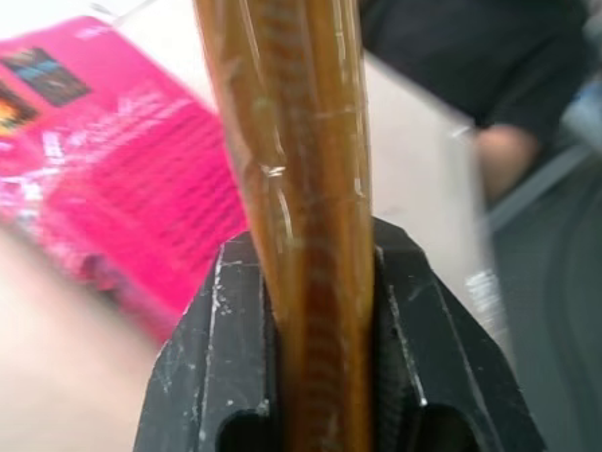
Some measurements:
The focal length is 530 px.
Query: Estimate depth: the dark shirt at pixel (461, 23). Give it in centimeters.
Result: I'd say 88.8 cm.
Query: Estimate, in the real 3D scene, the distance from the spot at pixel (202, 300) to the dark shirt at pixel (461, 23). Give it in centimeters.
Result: My estimate is 93.2 cm.
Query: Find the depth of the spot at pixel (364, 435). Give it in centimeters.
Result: Roughly 6.5 cm from the viewpoint.
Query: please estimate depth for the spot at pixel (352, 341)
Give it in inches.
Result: Estimated at 2.5 in.
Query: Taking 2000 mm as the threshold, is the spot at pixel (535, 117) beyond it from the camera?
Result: nope
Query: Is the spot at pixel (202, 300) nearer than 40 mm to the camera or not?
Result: nope
